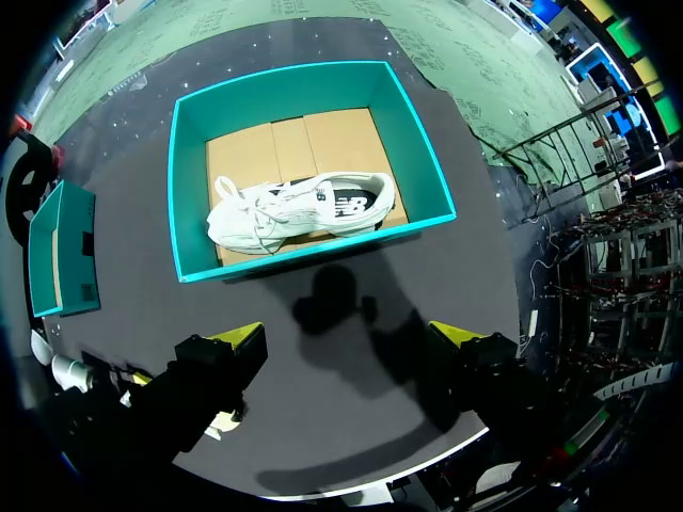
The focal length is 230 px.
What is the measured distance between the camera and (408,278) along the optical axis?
1.329 feet

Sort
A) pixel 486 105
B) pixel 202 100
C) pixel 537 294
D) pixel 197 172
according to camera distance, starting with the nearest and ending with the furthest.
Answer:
pixel 202 100 → pixel 197 172 → pixel 537 294 → pixel 486 105

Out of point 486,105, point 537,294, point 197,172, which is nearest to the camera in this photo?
point 197,172

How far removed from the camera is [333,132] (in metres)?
0.41

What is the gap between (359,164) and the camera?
1.339 ft

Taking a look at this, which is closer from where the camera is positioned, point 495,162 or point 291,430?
point 291,430

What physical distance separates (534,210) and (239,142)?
2175 mm

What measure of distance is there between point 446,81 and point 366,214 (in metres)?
2.06

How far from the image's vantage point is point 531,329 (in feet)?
4.36

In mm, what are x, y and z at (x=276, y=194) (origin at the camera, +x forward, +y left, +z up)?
(298, 96, 71)

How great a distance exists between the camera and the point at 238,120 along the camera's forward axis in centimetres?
34.6

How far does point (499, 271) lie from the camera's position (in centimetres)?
44.6

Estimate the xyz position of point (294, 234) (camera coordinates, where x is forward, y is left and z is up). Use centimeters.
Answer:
(30.0, 7.1, 1.6)

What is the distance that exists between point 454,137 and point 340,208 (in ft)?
1.20

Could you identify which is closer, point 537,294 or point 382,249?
point 382,249

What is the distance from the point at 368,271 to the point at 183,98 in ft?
1.48

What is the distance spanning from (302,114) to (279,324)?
0.40m

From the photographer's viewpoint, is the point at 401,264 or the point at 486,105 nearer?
the point at 401,264

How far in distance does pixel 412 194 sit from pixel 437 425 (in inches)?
20.71

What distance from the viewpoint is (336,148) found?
405 millimetres

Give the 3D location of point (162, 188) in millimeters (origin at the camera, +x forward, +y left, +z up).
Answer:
(348, 385, 121)

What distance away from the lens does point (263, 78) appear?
0.889 feet

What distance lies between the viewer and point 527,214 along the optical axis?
1452mm
